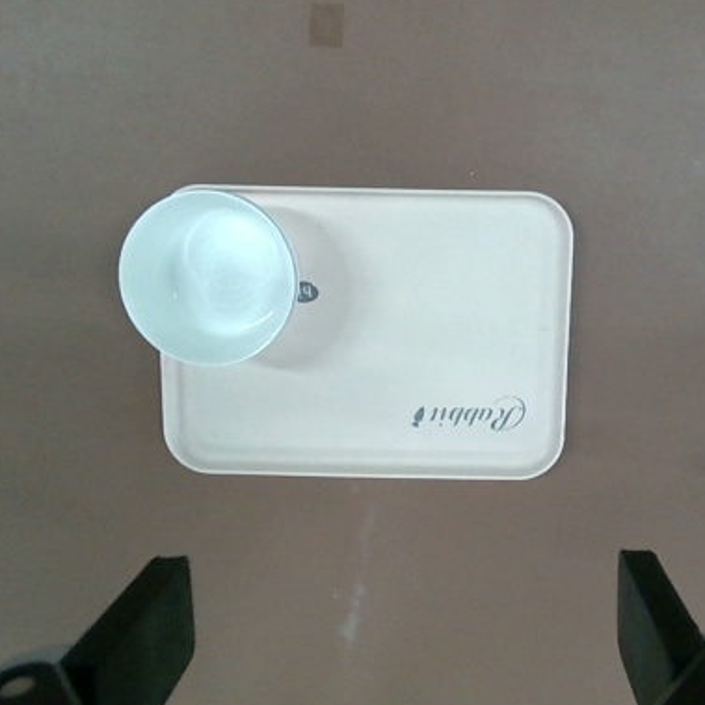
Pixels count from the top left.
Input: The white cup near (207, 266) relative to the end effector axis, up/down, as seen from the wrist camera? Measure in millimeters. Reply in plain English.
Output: Estimate: 50 mm up.
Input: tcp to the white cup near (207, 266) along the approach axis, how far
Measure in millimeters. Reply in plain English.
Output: Approx. 365 mm.
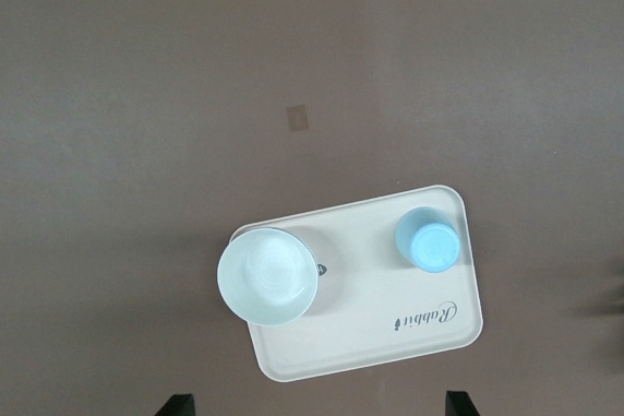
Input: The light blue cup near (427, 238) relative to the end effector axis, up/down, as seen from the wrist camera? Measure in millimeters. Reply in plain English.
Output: Estimate: 38 mm up.
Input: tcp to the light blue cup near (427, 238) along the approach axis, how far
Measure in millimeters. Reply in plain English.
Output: Approx. 304 mm.
